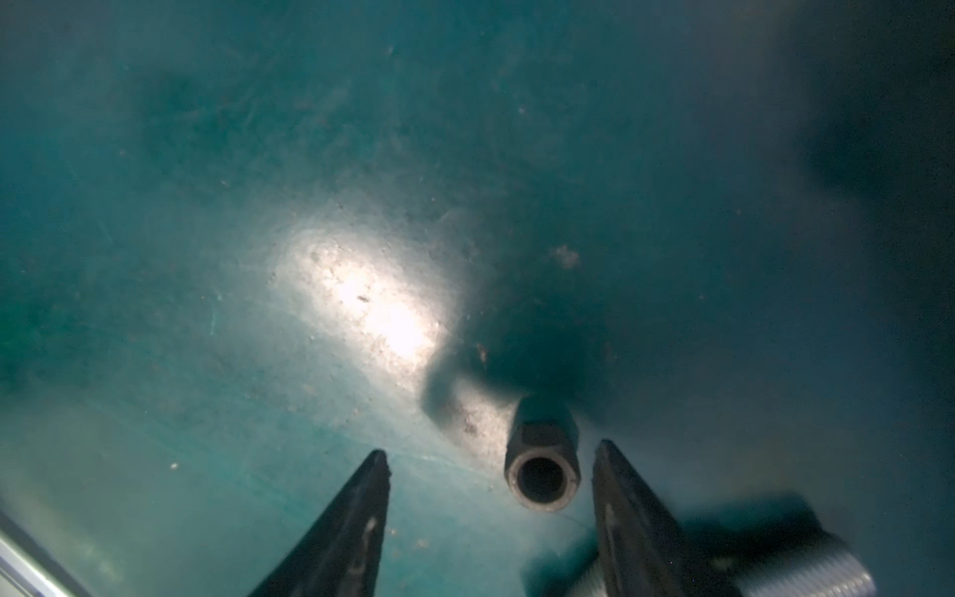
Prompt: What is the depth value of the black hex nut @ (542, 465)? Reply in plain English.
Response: 10.2 cm or so.

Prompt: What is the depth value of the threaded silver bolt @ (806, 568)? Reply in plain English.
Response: 9.4 cm or so.

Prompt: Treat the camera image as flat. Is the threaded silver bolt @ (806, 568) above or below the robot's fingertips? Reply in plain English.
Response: The threaded silver bolt @ (806, 568) appears below the robot's fingertips in the camera image.

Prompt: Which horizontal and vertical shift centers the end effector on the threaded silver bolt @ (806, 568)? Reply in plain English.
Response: Move the gripper 9.2 cm to the right and 2.0 cm down.

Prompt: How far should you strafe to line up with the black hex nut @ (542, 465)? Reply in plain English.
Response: Close to 2.0 cm to the right.

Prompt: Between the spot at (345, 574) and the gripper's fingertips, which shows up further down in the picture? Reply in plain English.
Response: The spot at (345, 574) is further down in the picture.

